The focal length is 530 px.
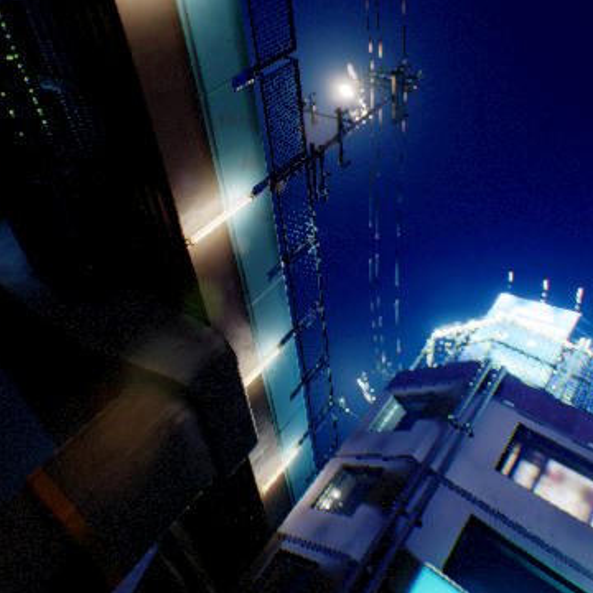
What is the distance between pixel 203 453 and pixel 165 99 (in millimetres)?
8080

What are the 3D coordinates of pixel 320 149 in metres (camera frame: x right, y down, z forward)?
(0.61, -4.01, 13.72)

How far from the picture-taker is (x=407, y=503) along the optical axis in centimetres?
1445

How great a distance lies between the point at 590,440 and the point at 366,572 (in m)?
6.84

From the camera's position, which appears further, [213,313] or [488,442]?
[488,442]

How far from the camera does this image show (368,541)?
45.7 ft

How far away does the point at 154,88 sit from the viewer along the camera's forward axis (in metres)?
8.28

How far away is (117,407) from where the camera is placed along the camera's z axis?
11552mm

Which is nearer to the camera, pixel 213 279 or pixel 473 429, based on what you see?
pixel 213 279

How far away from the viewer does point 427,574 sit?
13275mm

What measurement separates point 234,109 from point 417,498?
34.9 feet

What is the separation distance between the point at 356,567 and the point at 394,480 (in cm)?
246

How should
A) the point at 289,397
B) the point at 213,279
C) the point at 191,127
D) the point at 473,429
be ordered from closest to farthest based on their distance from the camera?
the point at 191,127 < the point at 213,279 < the point at 473,429 < the point at 289,397

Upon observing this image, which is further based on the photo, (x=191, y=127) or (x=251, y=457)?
(x=251, y=457)

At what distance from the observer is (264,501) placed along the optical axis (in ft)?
60.4

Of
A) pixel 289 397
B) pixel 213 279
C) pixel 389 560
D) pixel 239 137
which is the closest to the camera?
pixel 239 137

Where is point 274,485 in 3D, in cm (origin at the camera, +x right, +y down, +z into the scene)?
(-82, 596, 1851)

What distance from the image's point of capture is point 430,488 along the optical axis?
14.3 metres

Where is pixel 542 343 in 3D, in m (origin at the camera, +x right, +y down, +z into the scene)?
(8.29, 1.39, 19.02)

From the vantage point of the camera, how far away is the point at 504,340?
19.5m

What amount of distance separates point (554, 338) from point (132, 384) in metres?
13.0

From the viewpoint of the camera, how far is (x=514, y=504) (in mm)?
14215

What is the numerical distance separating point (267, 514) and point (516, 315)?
36.8 ft
